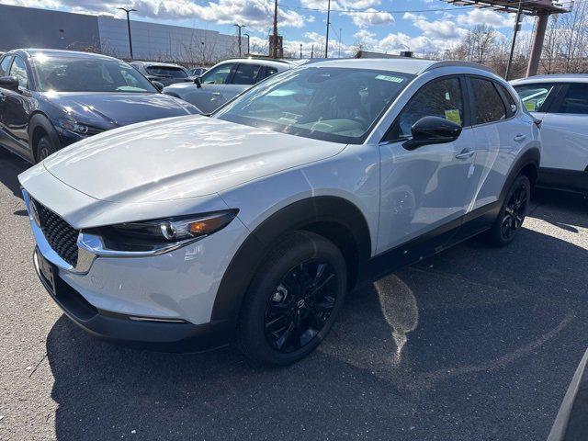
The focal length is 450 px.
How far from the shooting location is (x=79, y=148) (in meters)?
2.89

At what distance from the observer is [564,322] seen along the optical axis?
3.21 metres

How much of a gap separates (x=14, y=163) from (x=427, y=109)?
244 inches

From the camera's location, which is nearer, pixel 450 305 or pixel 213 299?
pixel 213 299

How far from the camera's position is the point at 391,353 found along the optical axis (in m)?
2.73

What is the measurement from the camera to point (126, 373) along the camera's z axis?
246 cm

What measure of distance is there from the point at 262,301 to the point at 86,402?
1.01 meters

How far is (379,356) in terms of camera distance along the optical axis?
2693mm

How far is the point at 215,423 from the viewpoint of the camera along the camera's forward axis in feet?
7.07

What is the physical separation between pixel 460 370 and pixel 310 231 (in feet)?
3.97

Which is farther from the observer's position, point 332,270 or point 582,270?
point 582,270

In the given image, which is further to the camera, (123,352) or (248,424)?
(123,352)

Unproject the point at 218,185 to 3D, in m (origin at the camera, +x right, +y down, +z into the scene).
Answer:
(-0.35, -0.16, 2.07)

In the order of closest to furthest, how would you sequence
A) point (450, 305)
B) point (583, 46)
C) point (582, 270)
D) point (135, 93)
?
point (450, 305) < point (582, 270) < point (135, 93) < point (583, 46)

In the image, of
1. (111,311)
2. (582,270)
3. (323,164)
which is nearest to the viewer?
(111,311)

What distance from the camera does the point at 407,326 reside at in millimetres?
3027

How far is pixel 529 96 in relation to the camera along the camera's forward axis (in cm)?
626

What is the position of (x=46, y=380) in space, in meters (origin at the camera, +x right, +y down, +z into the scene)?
(-1.31, 0.85, 2.36)

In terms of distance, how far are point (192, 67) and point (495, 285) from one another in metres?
29.5

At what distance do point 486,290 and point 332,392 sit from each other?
1854 millimetres

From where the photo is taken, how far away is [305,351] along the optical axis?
2594 millimetres

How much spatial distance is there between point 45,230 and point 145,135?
888 mm

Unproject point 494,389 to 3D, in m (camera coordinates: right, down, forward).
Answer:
(1.11, 0.94, 2.48)
